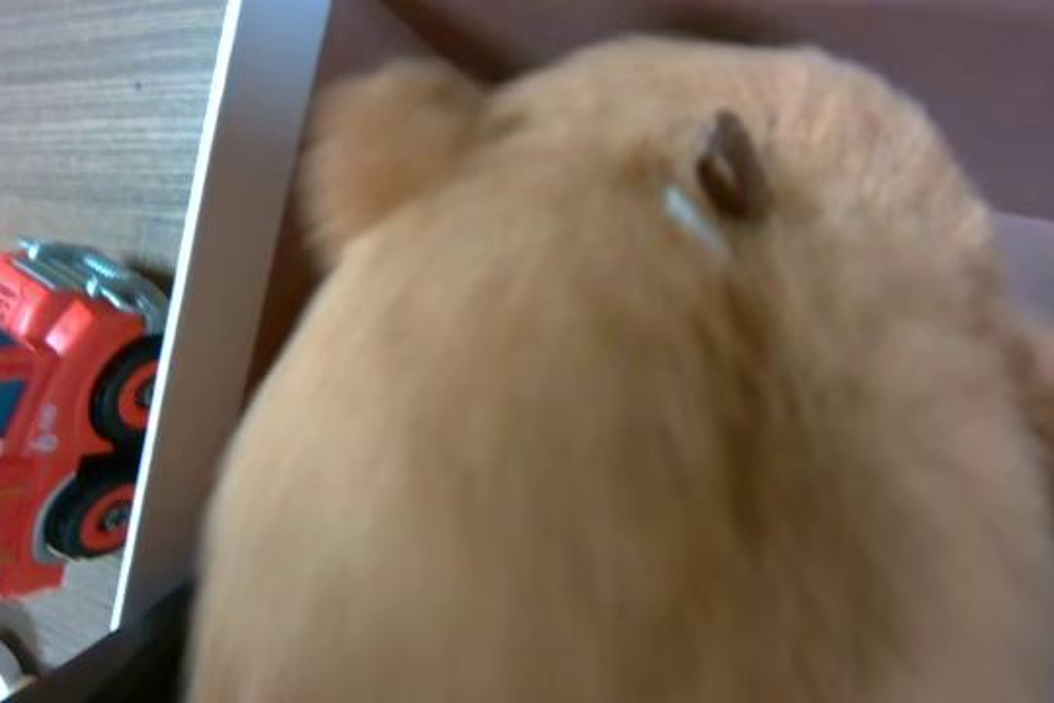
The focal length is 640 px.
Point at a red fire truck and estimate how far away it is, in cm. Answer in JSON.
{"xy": [14, 362], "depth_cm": 15.3}
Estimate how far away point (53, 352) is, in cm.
16.0
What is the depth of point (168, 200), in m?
0.201
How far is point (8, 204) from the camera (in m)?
0.232
